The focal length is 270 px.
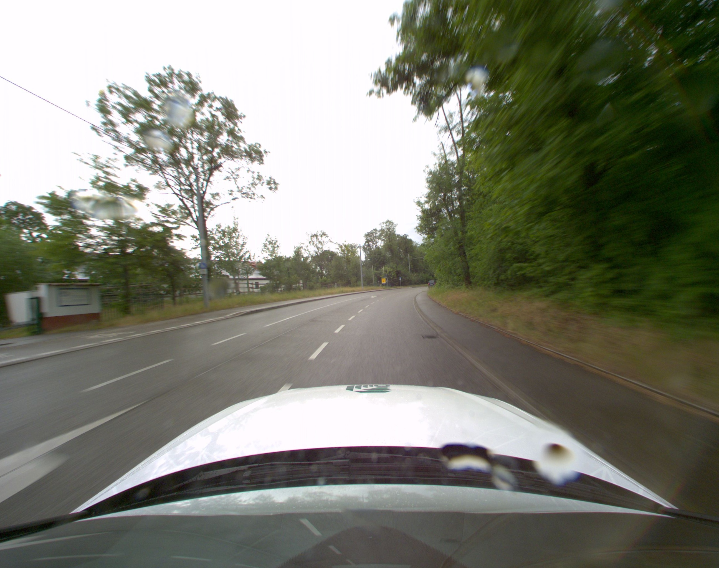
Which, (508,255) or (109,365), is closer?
(109,365)

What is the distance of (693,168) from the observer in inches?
138

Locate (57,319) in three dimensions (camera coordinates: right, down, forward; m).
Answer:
(-13.44, 1.60, 11.76)

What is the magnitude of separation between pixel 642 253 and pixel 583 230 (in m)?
0.93

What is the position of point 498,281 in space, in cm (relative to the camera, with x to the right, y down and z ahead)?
(677, -3, 1363)

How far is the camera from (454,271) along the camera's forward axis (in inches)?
733

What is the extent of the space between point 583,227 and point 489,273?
7418 mm

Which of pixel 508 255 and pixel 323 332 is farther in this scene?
pixel 508 255

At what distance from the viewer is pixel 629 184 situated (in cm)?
415

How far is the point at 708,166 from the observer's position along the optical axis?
3.52 m

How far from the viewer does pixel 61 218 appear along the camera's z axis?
38.8ft

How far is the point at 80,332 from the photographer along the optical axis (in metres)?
9.83

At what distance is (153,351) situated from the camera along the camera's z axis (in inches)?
247

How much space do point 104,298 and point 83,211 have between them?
14.6 ft

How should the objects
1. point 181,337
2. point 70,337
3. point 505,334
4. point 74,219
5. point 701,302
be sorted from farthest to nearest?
point 74,219
point 70,337
point 181,337
point 505,334
point 701,302

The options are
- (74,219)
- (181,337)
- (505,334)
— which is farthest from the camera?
(74,219)

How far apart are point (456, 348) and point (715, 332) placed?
3.60m

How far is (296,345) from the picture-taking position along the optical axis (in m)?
6.65

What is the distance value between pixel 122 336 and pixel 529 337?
1128cm

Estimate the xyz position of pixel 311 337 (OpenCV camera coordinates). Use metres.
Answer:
(-1.50, 1.54, 7.58)

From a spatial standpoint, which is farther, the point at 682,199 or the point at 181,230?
the point at 181,230

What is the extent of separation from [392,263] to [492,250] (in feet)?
223

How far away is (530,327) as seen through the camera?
6190mm
